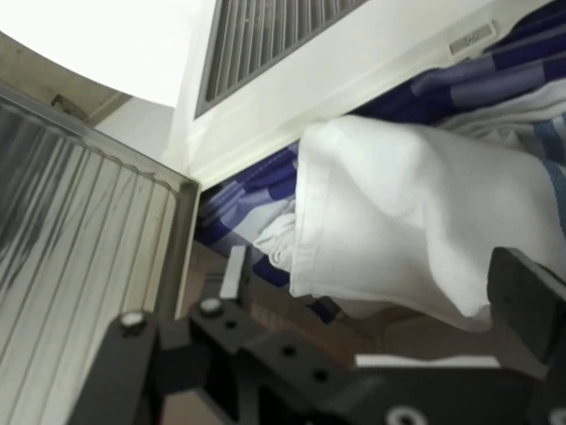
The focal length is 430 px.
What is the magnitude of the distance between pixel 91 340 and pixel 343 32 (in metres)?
0.225

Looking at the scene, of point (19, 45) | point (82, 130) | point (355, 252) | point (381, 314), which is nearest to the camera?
point (82, 130)

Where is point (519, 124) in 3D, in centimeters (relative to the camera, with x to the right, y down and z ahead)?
(13.6, -5.1, 24.7)

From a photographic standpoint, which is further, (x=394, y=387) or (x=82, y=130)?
(x=82, y=130)

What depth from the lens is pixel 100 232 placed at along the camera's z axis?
0.835 ft

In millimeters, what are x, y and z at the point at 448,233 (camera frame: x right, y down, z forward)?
(81, 10, 212)

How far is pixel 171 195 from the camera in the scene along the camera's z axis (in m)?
0.299

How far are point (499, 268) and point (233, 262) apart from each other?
0.092 m

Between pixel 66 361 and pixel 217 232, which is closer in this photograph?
pixel 66 361

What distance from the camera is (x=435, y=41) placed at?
0.209 m

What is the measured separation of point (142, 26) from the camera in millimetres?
563

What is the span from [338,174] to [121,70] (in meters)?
0.490

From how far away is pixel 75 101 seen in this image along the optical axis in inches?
67.05

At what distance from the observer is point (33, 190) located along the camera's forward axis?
23.7 centimetres

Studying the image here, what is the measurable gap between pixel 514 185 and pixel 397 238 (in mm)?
73

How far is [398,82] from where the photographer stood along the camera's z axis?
0.736 ft

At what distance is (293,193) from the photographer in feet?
0.998

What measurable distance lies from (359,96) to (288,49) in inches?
3.47

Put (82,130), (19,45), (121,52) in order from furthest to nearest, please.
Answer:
(19,45), (121,52), (82,130)

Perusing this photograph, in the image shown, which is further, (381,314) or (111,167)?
(381,314)

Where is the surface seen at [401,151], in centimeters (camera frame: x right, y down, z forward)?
(6.1, -3.1, 22.3)

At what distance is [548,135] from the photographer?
24.4 cm

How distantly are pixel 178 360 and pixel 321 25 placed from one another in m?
0.241
